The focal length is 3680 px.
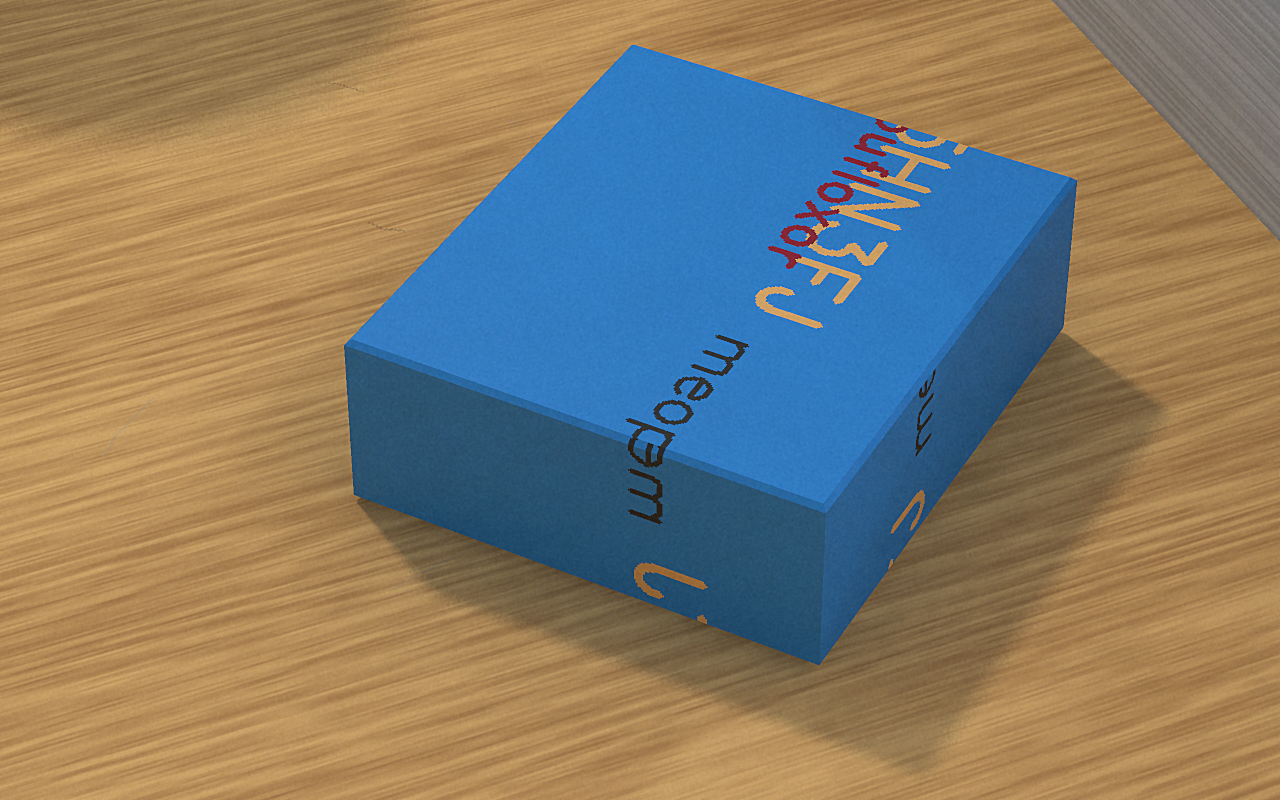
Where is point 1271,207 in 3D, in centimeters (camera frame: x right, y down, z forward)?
(9.8, -3.0, 57.2)

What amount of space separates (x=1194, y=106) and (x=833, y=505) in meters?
0.136

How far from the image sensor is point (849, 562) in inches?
19.51

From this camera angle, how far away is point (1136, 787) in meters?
0.481

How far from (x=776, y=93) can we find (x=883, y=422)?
0.255 ft

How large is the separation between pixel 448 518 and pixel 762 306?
5.3 centimetres

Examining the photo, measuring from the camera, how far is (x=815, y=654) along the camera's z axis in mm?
497

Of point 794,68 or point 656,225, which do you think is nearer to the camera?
point 656,225

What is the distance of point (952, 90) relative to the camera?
0.603 meters

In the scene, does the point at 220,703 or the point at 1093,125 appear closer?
the point at 220,703

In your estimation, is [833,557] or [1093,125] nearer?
[833,557]

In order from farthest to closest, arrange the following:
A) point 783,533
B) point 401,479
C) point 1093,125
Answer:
point 1093,125 → point 401,479 → point 783,533

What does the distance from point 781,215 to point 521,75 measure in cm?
9.2

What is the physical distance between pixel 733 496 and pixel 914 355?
0.118ft

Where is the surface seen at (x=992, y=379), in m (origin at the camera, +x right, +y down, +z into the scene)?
(0.051, -0.003, 0.529)

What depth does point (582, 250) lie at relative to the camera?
52.2cm

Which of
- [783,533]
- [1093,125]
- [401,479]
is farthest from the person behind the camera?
[1093,125]

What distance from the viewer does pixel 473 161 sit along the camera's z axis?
23.15 inches

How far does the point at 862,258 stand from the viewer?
1.709ft

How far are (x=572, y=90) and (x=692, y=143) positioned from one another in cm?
6.5

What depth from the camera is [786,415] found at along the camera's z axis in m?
0.494

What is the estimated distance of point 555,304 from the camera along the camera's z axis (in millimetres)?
513

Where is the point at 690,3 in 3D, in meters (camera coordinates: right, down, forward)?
(0.009, -0.067, 0.623)
